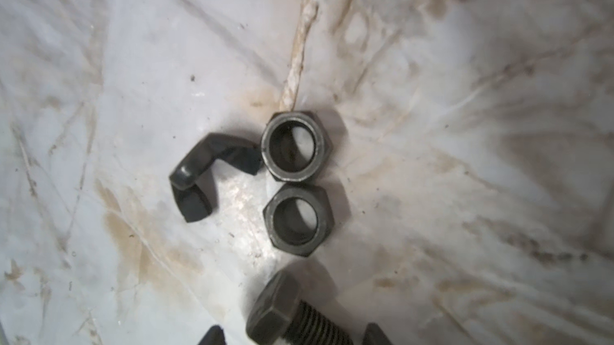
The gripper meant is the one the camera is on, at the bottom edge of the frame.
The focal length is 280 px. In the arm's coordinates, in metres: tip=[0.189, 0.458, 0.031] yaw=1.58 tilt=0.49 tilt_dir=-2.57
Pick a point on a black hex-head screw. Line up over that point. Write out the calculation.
Black hex-head screw: at (284, 316)
Going straight down, the gripper lands at: (291, 341)
Error right in the picture ≈ 0.001 m
Error up in the picture ≈ 0.014 m
Picture right, in the arm's axes = (cos(yaw), sin(yaw)) = (cos(1.58), sin(1.58)) = (-0.009, 1.000)
Picture up, in the arm's axes = (-sin(yaw), cos(yaw)) = (-1.000, -0.009)
Move = error right × picture right + error up × picture up = 0.001 × (-0.009, 1.000) + 0.014 × (-1.000, -0.009) = (-0.014, 0.001) m
New position = tip + move = (0.189, 0.458) + (-0.014, 0.001) = (0.175, 0.459) m
Distance to move = √((-0.014)² + 0.001²) = 0.014 m
Already lined up (within 0.02 m)? 0.014 < 0.02, so yes
